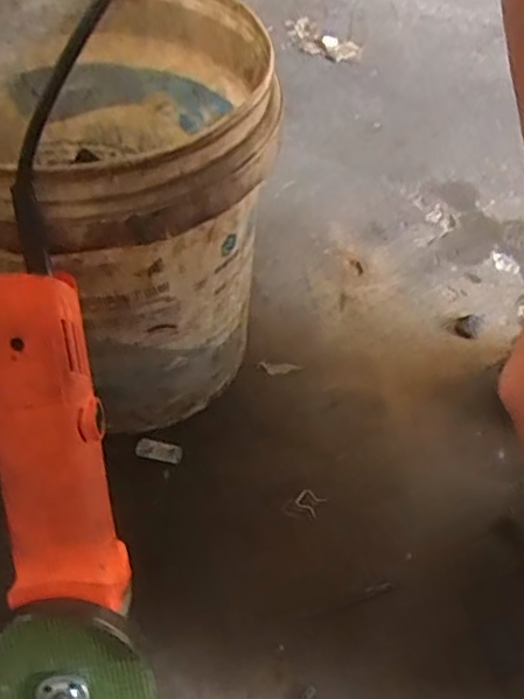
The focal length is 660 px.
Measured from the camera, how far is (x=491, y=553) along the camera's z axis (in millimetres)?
481

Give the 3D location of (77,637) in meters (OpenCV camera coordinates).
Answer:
(-0.106, 0.165, 0.361)

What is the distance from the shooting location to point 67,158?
61.6cm

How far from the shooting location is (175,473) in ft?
1.737

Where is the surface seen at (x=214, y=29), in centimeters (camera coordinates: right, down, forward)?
(-3.5, -23.0, 53.0)

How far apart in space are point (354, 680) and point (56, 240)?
0.331m

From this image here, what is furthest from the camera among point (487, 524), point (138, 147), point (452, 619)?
point (138, 147)

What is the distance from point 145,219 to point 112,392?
0.537 feet

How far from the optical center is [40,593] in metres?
0.370

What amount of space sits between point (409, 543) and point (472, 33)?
2.788 ft

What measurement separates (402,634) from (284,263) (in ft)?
1.327

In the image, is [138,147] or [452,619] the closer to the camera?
[452,619]

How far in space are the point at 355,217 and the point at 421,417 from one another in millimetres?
281

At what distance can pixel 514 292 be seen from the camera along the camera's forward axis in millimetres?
691

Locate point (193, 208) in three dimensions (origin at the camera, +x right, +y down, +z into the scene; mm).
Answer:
(-39, -79, 398)

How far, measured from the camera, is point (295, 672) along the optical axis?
0.419m

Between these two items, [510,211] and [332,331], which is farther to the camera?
[510,211]

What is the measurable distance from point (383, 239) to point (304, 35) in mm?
457

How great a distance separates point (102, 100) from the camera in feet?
1.941

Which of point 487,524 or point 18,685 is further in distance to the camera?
point 487,524

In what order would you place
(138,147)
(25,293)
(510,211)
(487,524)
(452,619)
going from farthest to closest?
(510,211) → (138,147) → (487,524) → (452,619) → (25,293)

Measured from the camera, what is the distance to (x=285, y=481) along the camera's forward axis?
53.9 cm

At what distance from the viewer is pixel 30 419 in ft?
1.170
